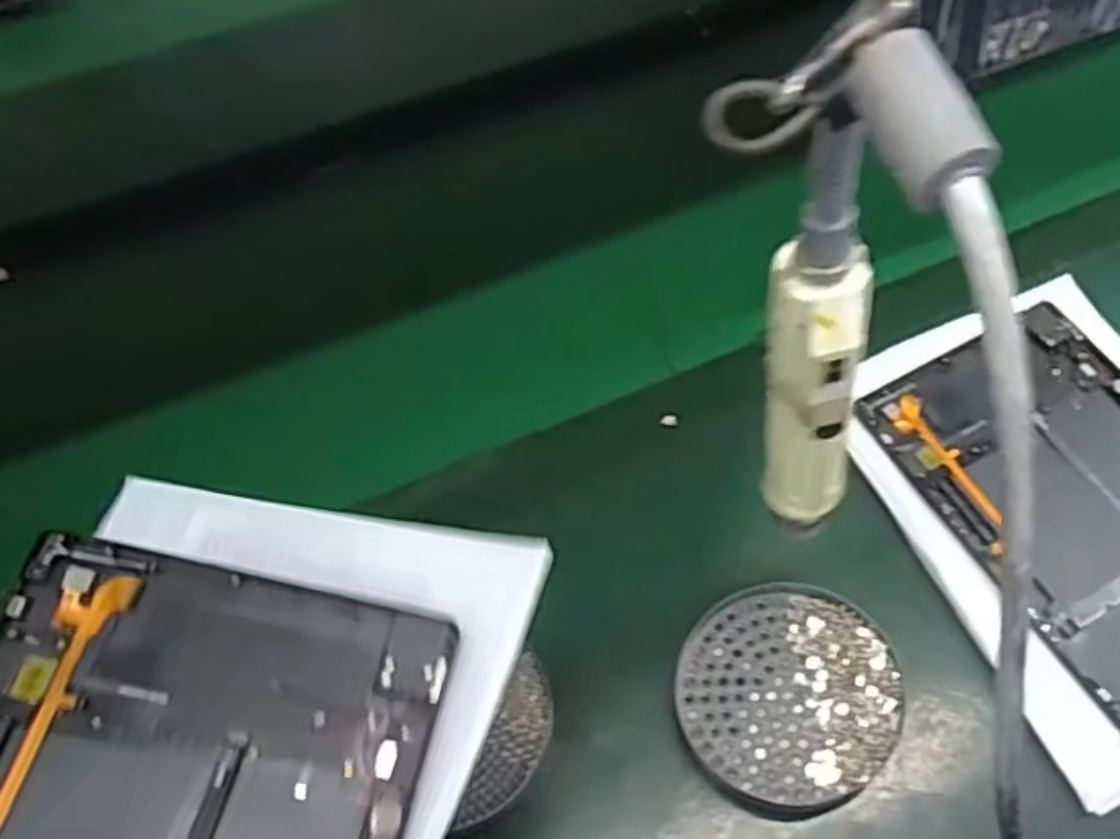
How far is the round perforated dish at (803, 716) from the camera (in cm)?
47.2
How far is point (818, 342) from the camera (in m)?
0.32
